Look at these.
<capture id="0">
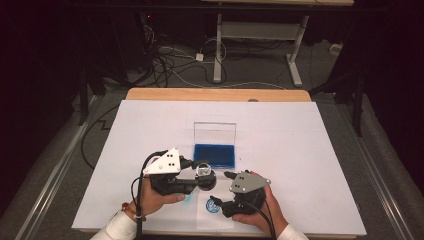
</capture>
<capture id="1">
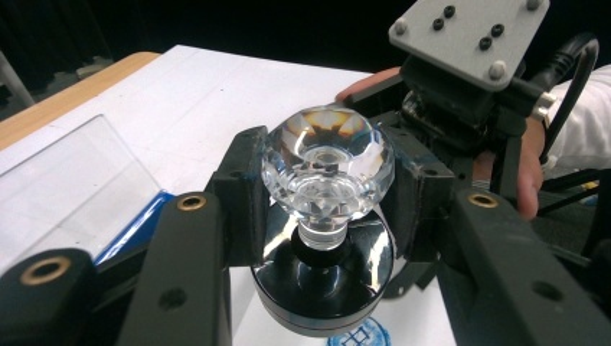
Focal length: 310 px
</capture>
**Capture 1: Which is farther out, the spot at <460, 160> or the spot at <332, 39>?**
the spot at <332, 39>

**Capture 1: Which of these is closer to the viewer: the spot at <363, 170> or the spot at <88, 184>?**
the spot at <363, 170>

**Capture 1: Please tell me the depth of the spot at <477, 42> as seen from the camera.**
116mm

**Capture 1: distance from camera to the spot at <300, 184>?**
79mm

